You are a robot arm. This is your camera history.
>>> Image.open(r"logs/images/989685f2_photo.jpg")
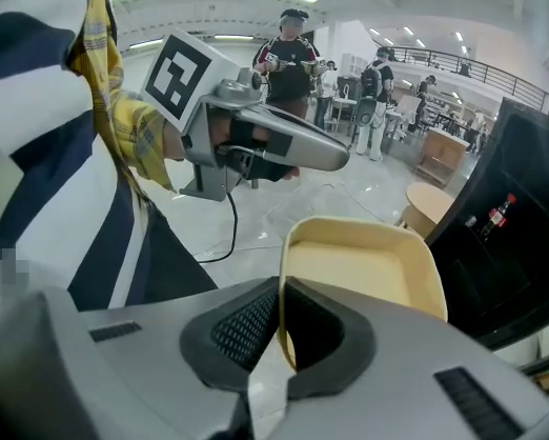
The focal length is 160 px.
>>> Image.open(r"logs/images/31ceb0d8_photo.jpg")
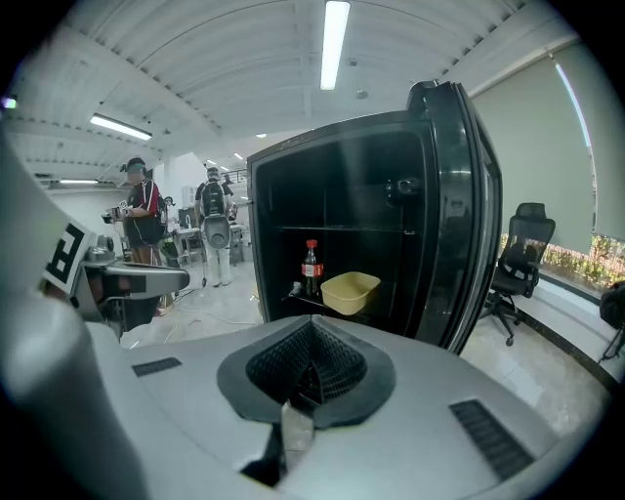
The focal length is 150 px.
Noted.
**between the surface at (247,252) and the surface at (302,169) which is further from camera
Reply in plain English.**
I think the surface at (247,252).

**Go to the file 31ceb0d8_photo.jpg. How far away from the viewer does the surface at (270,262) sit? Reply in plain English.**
I'd estimate 0.36m.

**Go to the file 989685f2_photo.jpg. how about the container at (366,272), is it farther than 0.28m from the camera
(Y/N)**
N

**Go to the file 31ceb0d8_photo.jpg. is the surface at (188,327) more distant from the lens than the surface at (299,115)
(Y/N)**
N

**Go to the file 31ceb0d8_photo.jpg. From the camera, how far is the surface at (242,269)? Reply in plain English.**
2.58m or so.

